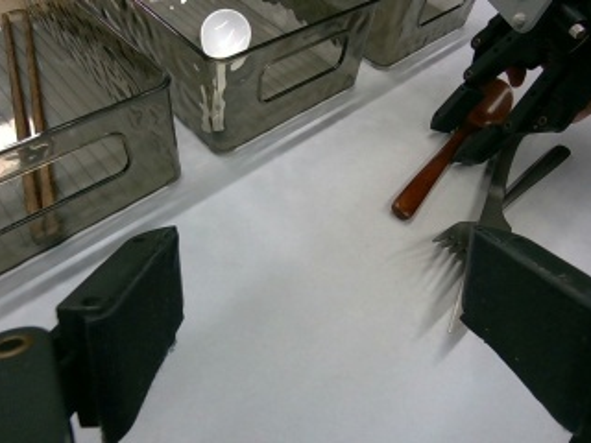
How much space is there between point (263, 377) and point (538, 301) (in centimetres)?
15.5

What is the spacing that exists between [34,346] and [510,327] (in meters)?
0.09

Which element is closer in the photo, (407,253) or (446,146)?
(407,253)

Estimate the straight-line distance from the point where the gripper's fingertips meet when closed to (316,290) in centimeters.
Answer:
12.5

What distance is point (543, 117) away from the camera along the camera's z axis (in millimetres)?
256

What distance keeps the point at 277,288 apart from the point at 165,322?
148mm

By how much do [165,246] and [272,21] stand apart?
1.189 ft

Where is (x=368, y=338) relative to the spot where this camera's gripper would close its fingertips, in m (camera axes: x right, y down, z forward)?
(0.032, 0.057, 0.107)

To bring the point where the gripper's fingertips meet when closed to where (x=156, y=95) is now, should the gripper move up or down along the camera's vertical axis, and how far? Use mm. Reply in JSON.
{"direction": "up", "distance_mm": 74}

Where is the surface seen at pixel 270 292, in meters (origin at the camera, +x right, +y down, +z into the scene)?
(-0.014, 0.041, 0.230)

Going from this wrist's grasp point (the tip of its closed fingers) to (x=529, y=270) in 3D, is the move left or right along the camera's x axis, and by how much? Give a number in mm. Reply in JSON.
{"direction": "right", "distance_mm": 37}

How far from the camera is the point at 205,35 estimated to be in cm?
33.6

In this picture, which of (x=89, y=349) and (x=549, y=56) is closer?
(x=89, y=349)

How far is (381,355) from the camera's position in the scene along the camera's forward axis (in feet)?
0.71

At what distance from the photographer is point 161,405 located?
0.623 ft

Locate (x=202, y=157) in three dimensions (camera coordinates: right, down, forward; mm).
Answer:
(-66, -45, 282)

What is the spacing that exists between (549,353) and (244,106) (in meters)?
0.23

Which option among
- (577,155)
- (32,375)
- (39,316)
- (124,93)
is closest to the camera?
(32,375)

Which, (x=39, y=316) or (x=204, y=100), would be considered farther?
(x=204, y=100)

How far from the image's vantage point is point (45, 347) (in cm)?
6.1

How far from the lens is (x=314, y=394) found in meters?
0.20

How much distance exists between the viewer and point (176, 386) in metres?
0.20

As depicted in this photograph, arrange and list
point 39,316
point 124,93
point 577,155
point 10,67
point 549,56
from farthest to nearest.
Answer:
1. point 577,155
2. point 10,67
3. point 124,93
4. point 549,56
5. point 39,316

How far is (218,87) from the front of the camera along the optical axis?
239 millimetres

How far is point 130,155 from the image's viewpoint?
0.22m

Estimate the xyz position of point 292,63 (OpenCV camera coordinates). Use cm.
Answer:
(-0.2, -13.8, 35.0)

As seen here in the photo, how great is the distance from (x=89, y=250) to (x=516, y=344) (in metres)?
0.22
